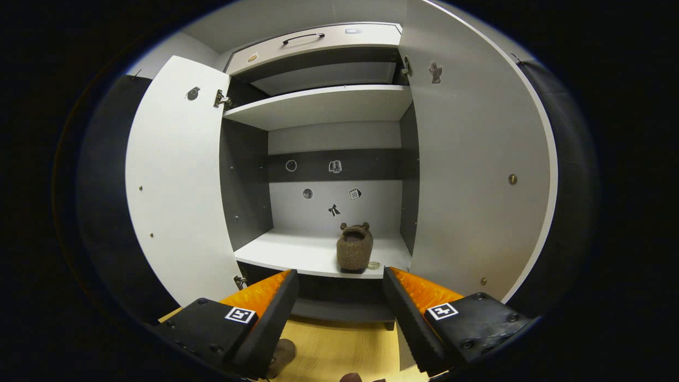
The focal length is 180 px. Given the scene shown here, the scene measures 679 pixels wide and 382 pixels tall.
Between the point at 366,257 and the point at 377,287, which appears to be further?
the point at 377,287

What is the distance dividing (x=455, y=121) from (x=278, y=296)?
0.258 metres

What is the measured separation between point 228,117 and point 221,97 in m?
0.076

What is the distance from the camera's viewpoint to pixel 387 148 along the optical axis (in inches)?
22.85

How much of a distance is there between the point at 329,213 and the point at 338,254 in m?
0.283

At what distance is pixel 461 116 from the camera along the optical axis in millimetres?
142

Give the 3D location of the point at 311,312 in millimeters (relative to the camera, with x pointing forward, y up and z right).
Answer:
(390, -402, -82)

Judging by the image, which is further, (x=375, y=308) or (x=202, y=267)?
(x=375, y=308)

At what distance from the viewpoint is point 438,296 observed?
0.254 feet

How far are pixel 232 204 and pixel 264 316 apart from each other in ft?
1.498

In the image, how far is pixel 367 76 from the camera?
47.6 centimetres

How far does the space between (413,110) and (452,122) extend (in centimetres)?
24.1

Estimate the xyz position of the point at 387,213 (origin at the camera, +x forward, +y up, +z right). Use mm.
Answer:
(611, -93, 174)

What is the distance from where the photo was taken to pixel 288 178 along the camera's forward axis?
648 mm

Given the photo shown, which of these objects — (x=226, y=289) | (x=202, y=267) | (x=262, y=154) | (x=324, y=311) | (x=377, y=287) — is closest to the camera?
(x=202, y=267)

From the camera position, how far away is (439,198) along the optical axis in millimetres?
222

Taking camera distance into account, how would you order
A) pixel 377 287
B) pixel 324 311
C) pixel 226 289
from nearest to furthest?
pixel 226 289
pixel 324 311
pixel 377 287

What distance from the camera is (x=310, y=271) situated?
364 mm

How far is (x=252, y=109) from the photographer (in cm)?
36.3

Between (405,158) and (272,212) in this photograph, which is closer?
(405,158)

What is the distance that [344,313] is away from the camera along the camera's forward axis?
0.383 metres

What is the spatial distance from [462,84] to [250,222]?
2.107 feet

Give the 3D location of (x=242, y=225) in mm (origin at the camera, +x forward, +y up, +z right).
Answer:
(478, -121, -305)
